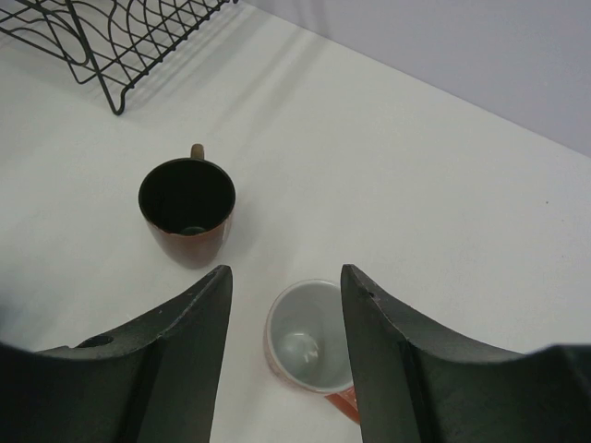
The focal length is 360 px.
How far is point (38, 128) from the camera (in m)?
0.36
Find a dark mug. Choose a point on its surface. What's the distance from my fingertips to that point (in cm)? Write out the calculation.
Where the fingertips would meet: at (286, 273), depth ~ 14.9 cm
Dark mug: at (187, 194), depth ~ 29.3 cm
Ahead = object depth - fingertip depth = 29.3 - 14.9 = 14.4 cm
Right of the fingertips ~ -8.3 cm
Down from the fingertips ~ -4.5 cm
Total distance = sqrt(ahead**2 + right**2 + down**2) = sqrt(14.4**2 + (-8.3)**2 + (-4.5)**2) = 17.2 cm
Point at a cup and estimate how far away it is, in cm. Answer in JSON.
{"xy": [307, 353], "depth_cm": 29.4}
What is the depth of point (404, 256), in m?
0.36
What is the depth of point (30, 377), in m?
0.04
